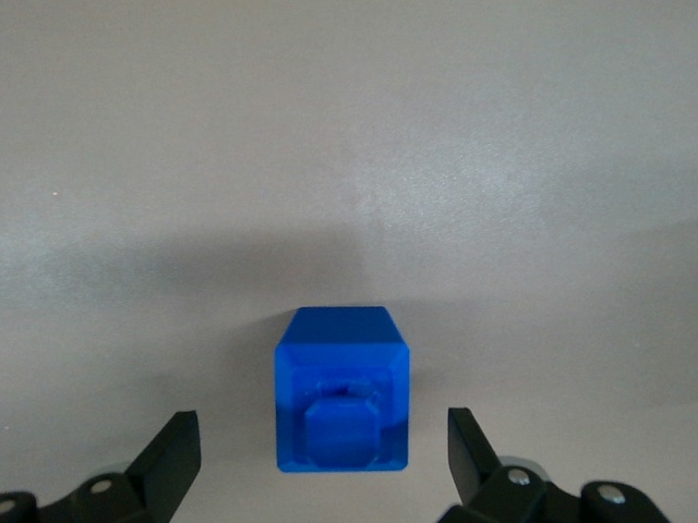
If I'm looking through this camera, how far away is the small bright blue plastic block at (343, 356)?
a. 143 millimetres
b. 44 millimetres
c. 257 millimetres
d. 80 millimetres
a.
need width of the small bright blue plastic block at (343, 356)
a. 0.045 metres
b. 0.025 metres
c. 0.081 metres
a.
